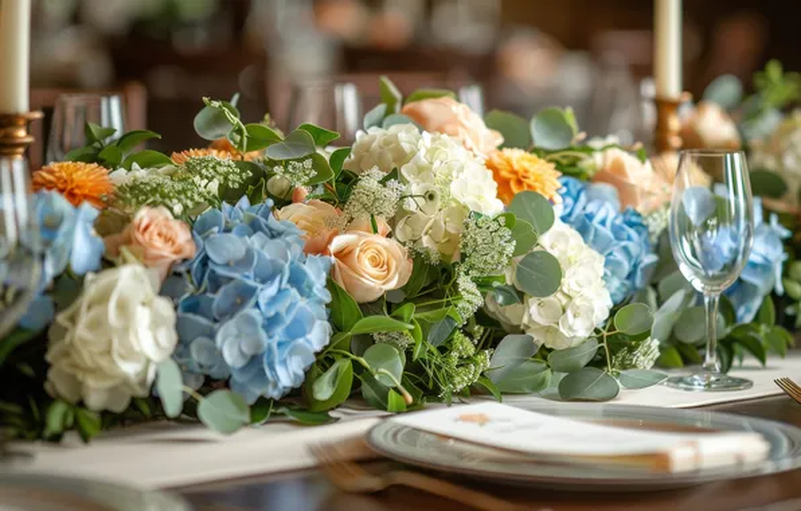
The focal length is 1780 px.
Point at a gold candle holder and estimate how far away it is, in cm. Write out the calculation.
Location: (668, 123)
Endpoints: (660, 153), (672, 98)
Apparent size = sqrt((672 - 660)**2 + (153 - 98)**2) = 56 px
Physical size ~ 5.9 cm
Distance from the camera = focal length * physical size / apparent size = 1780 * 5.9 / 56 = 187.5 cm
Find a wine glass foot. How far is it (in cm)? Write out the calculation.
Location: (708, 382)
Endpoints: (665, 382), (753, 383)
Apparent size = sqrt((753 - 665)**2 + (383 - 382)**2) = 88 px
Physical size ~ 7.1 cm
Distance from the camera = focal length * physical size / apparent size = 1780 * 7.1 / 88 = 143.6 cm
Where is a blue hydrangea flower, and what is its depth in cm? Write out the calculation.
Location: (253, 303)
Endpoints: (245, 198), (256, 397)
Apparent size = sqrt((256 - 245)**2 + (397 - 198)**2) = 199 px
Physical size ~ 14.1 cm
Distance from the camera = focal length * physical size / apparent size = 1780 * 14.1 / 199 = 126.1 cm
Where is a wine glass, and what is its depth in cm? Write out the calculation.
Location: (712, 244)
Endpoints: (710, 389), (712, 152)
Apparent size = sqrt((712 - 710)**2 + (389 - 152)**2) = 237 px
Physical size ~ 18.8 cm
Distance from the camera = focal length * physical size / apparent size = 1780 * 18.8 / 237 = 141.2 cm
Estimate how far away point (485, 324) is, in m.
1.429
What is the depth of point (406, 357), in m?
1.375
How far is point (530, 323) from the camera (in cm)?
140.3
